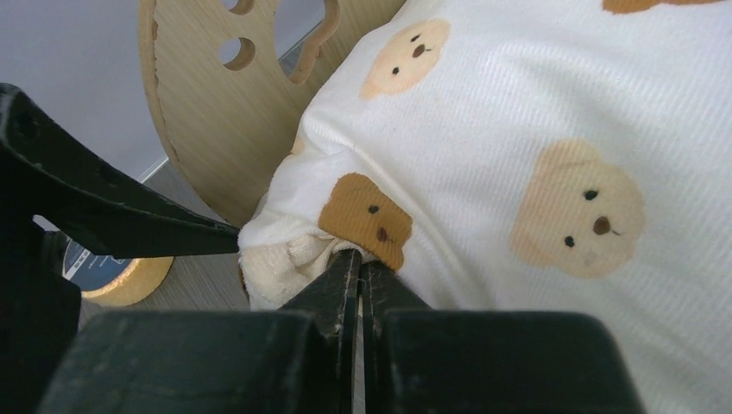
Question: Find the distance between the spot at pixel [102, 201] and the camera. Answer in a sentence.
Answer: The spot at pixel [102, 201] is at a depth of 13.2 centimeters.

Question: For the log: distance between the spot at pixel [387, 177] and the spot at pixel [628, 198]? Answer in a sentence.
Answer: The distance from the spot at pixel [387, 177] to the spot at pixel [628, 198] is 6.6 centimeters.

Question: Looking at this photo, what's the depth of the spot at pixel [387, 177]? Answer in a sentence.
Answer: From the viewpoint of this photo, the spot at pixel [387, 177] is 12.2 centimeters away.

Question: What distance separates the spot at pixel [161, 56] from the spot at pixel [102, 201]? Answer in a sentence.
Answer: The distance of the spot at pixel [161, 56] from the spot at pixel [102, 201] is about 6.1 centimeters.

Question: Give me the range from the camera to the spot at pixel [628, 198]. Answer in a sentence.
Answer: In camera coordinates, the spot at pixel [628, 198] has a depth of 8.8 centimeters.

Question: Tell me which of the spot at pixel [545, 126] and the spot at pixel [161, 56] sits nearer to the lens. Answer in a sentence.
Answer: Between the spot at pixel [161, 56] and the spot at pixel [545, 126], the nearer to the camera turns out to be the spot at pixel [545, 126].

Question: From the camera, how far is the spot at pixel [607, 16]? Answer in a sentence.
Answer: Measured from the camera, the spot at pixel [607, 16] is 9.8 centimeters away.

